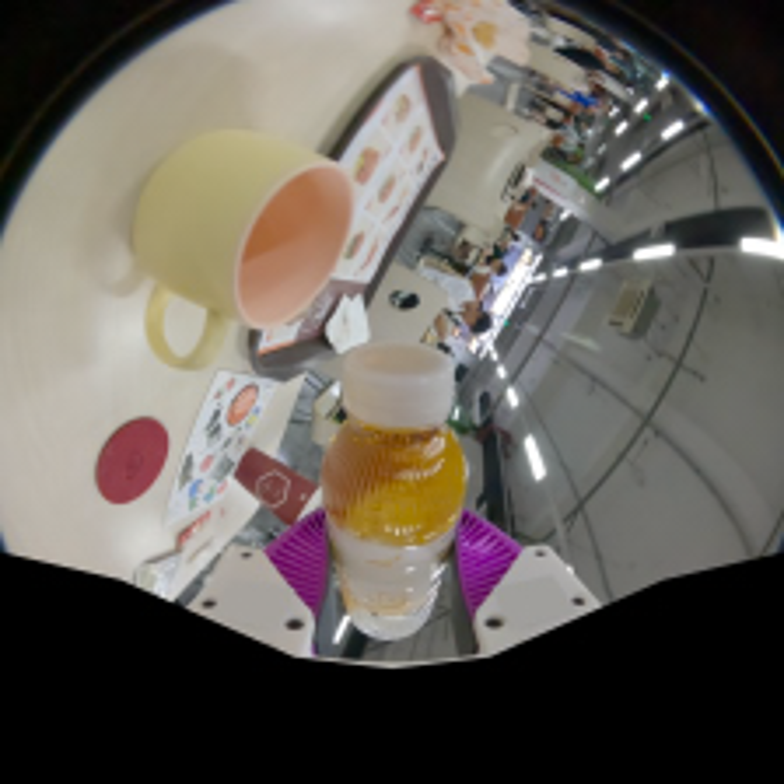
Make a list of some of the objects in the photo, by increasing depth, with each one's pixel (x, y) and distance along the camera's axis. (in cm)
yellow mug: [250, 225]; 8.5 cm
sticker sheet: [232, 407]; 31.6 cm
dark red card: [260, 474]; 40.3 cm

